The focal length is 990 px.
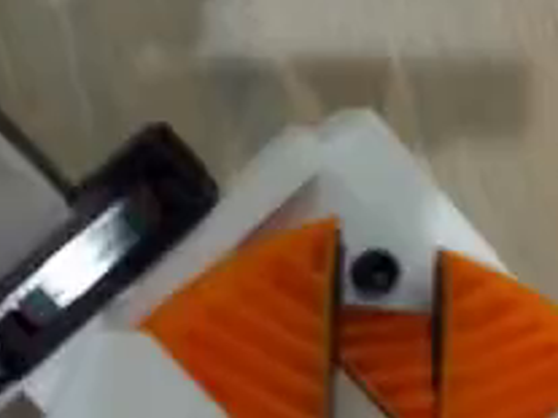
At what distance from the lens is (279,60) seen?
37.4 centimetres

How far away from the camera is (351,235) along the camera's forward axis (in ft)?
0.696

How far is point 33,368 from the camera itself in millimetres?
186

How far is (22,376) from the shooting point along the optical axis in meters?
0.188

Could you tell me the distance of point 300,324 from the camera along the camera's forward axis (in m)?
0.177

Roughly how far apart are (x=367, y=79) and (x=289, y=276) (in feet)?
0.666

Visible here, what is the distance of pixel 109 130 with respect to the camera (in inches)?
14.77

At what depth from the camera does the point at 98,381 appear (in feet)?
0.525

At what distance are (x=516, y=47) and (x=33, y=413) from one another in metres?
0.234

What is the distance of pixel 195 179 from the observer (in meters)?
0.191

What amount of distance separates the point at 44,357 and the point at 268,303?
0.140ft

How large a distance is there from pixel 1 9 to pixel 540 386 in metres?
0.275

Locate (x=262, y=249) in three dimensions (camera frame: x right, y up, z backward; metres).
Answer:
(-0.003, -0.008, -0.197)

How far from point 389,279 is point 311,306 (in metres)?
0.036

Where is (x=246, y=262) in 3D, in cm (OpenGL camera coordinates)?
(-0.6, -1.0, -19.2)

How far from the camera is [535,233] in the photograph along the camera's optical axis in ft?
1.265

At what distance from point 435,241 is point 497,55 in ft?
0.608

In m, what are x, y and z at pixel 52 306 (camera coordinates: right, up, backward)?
(-0.041, -0.018, -0.186)
